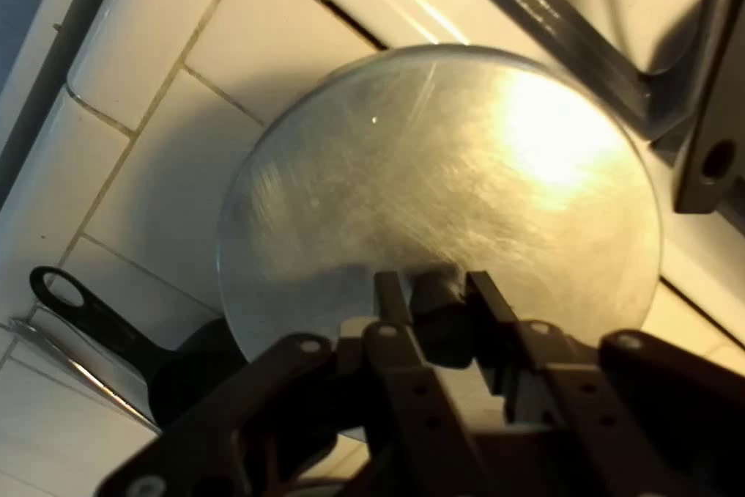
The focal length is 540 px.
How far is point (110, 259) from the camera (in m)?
0.301
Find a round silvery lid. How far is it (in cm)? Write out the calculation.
Location: (371, 187)
Endpoints: (222, 207), (653, 187)
Apparent span = √((653 - 222)² + (207 - 187)²) = 431 px
Real span ≈ 14.4 cm
Distance = focal length × real span / apparent span = 540 × 14.4 / 431 = 18.0 cm
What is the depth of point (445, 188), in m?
0.175
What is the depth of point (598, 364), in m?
0.119
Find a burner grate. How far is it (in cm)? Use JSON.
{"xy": [584, 42], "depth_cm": 24.5}
